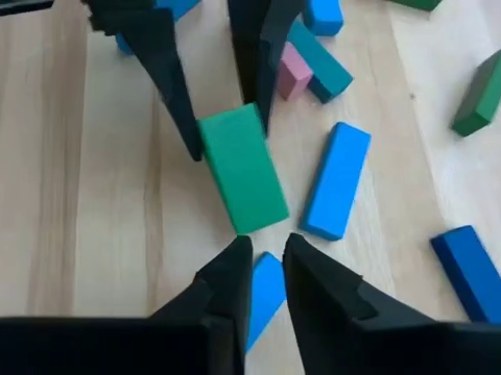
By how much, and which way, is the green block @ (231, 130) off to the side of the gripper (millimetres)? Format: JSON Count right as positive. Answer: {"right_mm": -14}
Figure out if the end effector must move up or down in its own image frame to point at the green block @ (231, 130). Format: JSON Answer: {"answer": "up"}
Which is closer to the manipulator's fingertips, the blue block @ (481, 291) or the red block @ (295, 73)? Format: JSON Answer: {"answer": "red block"}
